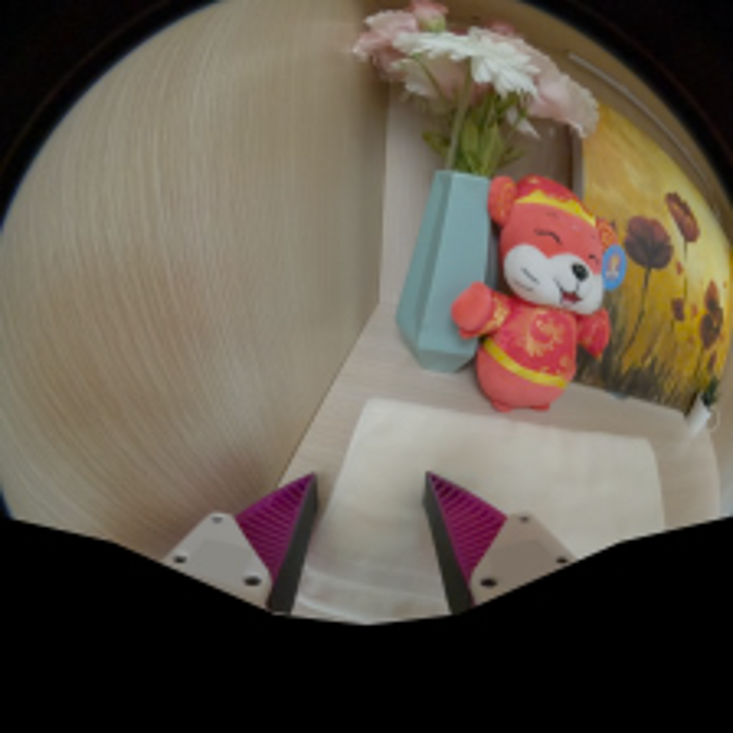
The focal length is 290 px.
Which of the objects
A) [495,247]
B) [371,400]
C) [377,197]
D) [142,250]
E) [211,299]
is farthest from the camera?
[377,197]

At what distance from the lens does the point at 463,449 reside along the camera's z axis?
21.9cm

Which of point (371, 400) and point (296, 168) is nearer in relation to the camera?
point (296, 168)

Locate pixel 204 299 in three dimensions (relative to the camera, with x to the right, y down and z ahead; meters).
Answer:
(-0.066, -0.027, 0.101)

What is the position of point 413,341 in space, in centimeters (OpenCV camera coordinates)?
(4.5, -2.3, 27.4)

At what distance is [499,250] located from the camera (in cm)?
21.7

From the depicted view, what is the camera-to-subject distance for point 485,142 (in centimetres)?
16.0

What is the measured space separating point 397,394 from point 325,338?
3.52 inches

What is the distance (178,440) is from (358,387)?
0.651 ft

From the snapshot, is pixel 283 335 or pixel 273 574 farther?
pixel 283 335

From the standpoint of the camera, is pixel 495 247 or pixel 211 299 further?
pixel 495 247

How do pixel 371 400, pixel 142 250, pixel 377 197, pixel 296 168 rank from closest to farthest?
pixel 142 250
pixel 296 168
pixel 371 400
pixel 377 197

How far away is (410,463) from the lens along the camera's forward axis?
21.1 cm

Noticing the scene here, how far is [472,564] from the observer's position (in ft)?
0.236

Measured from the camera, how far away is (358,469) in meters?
0.207

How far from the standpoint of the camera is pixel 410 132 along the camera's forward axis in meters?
0.260

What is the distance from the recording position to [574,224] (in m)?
0.162

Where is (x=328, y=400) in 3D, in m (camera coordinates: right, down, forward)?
(-0.036, 0.033, 0.269)

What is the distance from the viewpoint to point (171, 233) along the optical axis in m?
0.073

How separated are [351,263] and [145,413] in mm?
229

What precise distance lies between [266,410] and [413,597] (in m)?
0.150

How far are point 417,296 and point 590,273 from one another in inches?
6.48

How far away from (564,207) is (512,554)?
0.791ft
